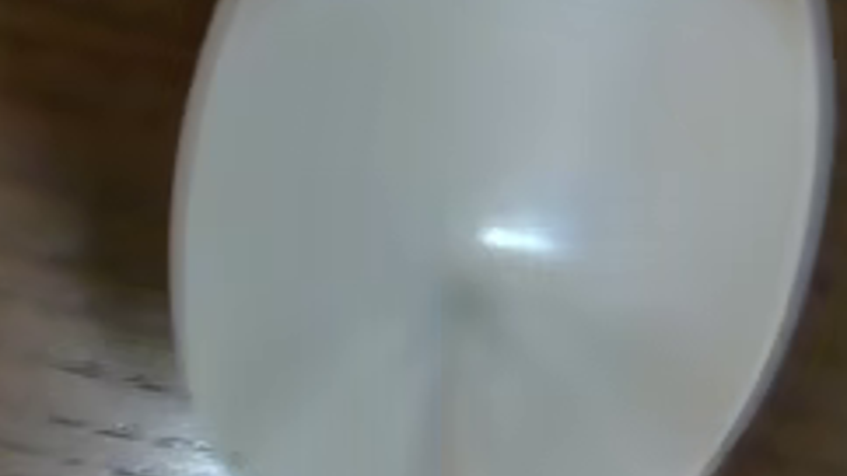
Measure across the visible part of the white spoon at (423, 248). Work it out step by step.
True size ~ 4.1 cm
Endpoints: (181, 172), (775, 360)
Apparent size = sqrt((775 - 181)**2 + (360 - 172)**2) = 623 px
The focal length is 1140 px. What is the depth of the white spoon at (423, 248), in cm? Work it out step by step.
Depth = focal length * true size / apparent size = 1140 * 4.1 / 623 = 7.5 cm
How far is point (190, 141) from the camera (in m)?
0.072
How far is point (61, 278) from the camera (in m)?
0.081
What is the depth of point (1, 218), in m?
0.079
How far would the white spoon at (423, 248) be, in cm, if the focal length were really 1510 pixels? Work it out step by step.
Depth = focal length * true size / apparent size = 1510 * 4.1 / 623 = 9.9 cm
